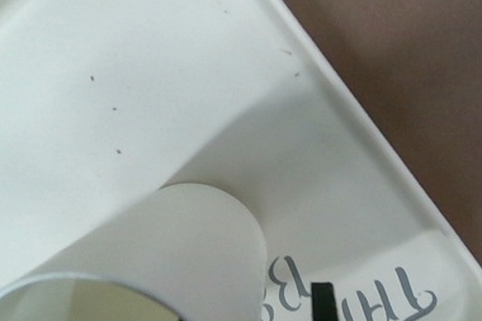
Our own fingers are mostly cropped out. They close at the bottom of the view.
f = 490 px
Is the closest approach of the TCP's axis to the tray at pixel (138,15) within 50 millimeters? nope
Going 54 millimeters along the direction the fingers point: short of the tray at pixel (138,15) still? nope
